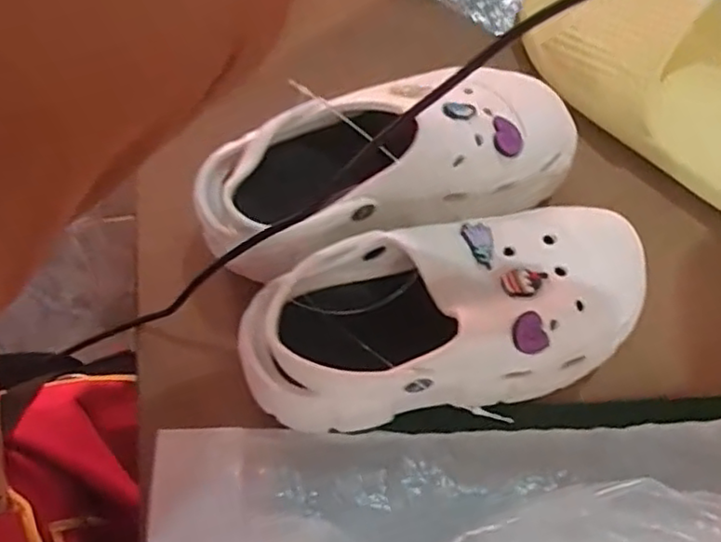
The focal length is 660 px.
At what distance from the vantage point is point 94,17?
15.5 centimetres

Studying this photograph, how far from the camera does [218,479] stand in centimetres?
37.7

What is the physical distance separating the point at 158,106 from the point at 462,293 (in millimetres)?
226

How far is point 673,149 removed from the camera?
484 millimetres

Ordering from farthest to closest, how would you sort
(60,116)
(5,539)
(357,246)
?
(357,246) → (5,539) → (60,116)

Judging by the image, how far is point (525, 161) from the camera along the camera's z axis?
409 mm

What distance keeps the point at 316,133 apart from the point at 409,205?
0.083 m

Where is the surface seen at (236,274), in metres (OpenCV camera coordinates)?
(-0.082, 0.002, 0.434)

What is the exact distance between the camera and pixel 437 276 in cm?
36.6

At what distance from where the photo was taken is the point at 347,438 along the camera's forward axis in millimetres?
399

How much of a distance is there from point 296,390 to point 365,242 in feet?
0.301

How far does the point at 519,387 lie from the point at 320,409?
0.119 m

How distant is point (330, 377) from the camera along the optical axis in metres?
0.340

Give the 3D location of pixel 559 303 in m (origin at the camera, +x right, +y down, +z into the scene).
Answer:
(0.112, 0.018, 0.370)

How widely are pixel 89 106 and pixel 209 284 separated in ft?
0.917

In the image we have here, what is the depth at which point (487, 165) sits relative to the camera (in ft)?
1.306

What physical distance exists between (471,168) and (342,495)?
0.682ft

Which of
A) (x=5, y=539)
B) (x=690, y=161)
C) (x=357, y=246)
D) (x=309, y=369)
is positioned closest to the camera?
(x=5, y=539)

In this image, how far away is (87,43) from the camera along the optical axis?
0.157 metres

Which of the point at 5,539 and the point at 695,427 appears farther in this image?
the point at 695,427

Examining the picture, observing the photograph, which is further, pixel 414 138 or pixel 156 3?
pixel 414 138

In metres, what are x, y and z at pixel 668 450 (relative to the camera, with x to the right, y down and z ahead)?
(0.189, 0.110, 0.403)

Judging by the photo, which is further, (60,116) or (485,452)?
(485,452)
